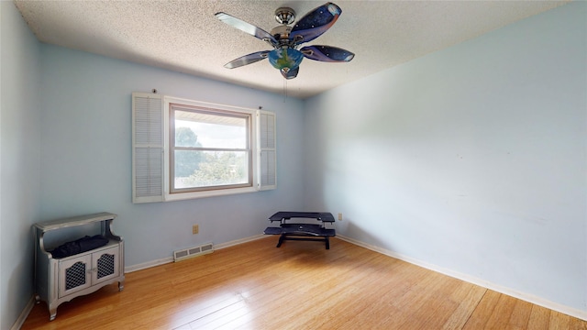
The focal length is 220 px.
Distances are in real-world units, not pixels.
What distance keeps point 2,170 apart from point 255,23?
211 cm

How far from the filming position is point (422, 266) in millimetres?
2551

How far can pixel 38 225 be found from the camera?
186 cm

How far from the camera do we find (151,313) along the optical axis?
1.80 m

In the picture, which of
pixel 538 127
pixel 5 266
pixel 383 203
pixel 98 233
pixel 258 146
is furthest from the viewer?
pixel 258 146

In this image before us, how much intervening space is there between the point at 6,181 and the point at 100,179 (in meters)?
0.86

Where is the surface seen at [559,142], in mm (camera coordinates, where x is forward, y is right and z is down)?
(1763, 2181, -184)

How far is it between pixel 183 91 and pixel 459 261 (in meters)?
3.84

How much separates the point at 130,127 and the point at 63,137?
0.57m

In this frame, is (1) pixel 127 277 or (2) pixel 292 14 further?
(1) pixel 127 277

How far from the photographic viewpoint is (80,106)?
89.0 inches

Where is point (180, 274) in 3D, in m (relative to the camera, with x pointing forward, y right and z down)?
(2.43, -1.28, 1.24)

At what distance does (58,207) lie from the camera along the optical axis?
7.05ft

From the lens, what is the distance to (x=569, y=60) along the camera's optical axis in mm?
1720

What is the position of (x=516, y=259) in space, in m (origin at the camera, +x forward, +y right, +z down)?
(1.96, 2.03, 0.86)

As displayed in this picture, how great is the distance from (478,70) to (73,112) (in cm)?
415

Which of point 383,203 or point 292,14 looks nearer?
point 292,14

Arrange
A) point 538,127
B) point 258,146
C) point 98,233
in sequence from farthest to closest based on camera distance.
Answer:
point 258,146 → point 98,233 → point 538,127

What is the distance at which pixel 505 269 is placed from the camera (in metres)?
2.01

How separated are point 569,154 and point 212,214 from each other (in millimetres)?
3732

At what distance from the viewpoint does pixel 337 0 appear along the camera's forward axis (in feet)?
5.28

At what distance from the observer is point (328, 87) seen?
355cm

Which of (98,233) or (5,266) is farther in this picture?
(98,233)
